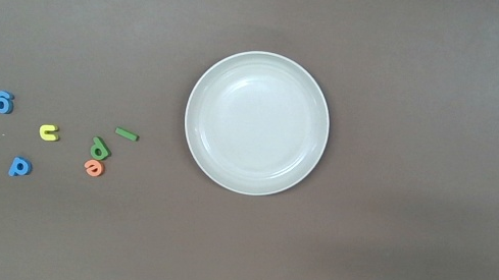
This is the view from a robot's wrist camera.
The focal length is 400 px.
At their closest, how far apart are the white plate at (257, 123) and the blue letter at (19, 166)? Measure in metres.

0.26

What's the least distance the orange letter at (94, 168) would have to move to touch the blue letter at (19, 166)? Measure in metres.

0.09

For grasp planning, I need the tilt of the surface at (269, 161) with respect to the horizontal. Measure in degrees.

1

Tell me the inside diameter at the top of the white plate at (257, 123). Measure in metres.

0.18

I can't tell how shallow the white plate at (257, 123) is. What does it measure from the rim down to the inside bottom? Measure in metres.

0.02

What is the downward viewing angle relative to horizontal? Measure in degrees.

81

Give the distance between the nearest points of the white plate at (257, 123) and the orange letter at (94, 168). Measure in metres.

0.14

